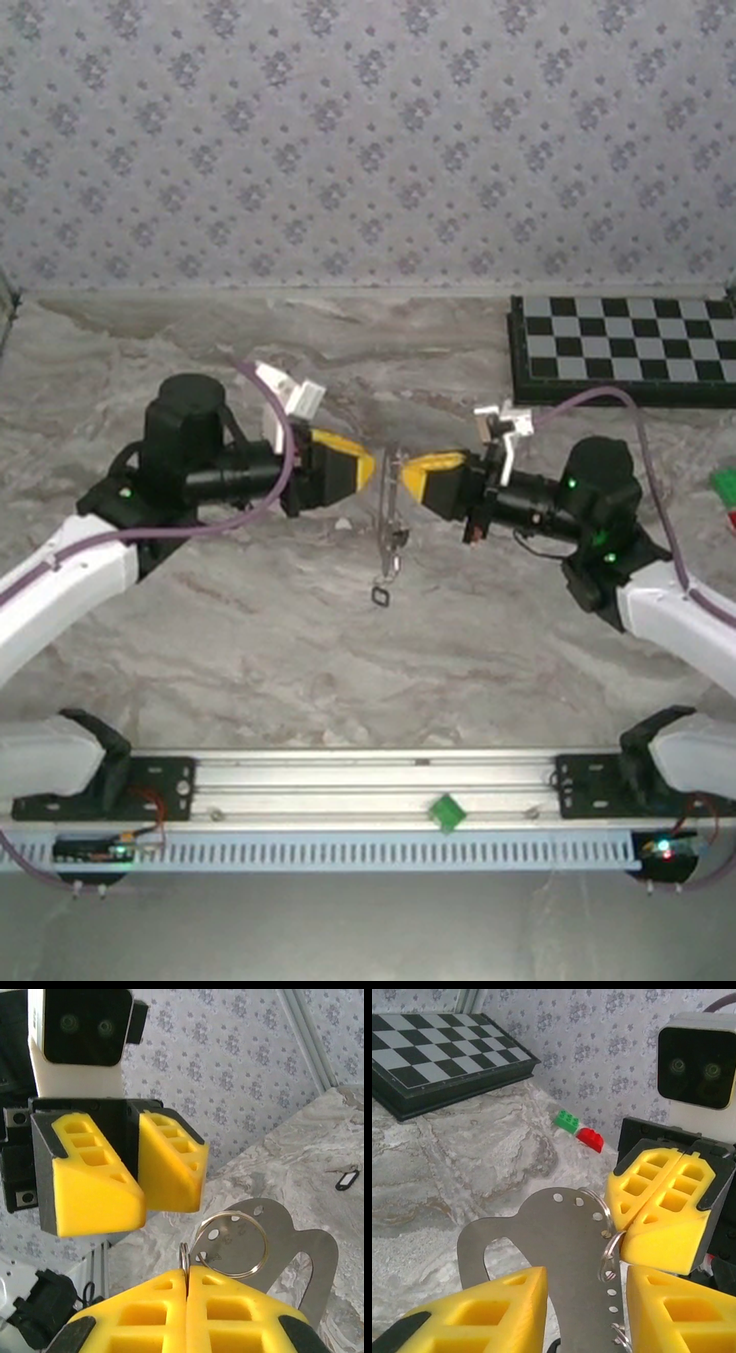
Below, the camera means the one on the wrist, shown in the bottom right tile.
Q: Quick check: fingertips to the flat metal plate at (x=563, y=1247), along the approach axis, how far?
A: 32 mm
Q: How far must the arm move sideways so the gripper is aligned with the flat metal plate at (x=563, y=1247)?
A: left: 10 mm
